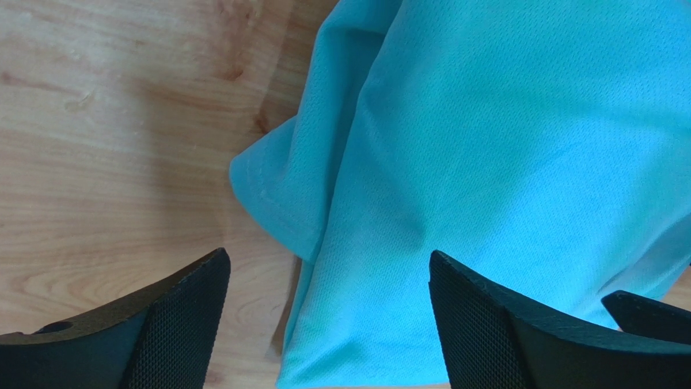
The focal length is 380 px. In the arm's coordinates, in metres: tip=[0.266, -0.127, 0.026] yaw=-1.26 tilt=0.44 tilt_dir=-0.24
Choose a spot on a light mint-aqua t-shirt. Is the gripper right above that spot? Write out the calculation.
Light mint-aqua t-shirt: pixel (510, 156)
Going straight down, the gripper lands at: (328, 258)
Gap right in the picture ≈ 0.069 m
Gap up in the picture ≈ 0.039 m
Picture right, in the arm's axes = (cos(yaw), sin(yaw)) = (cos(-1.26), sin(-1.26)) = (0.306, -0.952)
Picture up, in the arm's axes = (-sin(yaw), cos(yaw)) = (0.952, 0.306)
Move = gap right * picture right + gap up * picture up = 0.069 * (0.306, -0.952) + 0.039 * (0.952, 0.306) = (0.058, -0.054) m
Target = tip + move = (0.266, -0.127) + (0.058, -0.054) = (0.324, -0.181) m
Length of the move = sqrt(0.058^2 + (-0.054)^2) = 0.079 m
Lined up (within 0.02 m)? 0.079 >= 0.02, so no
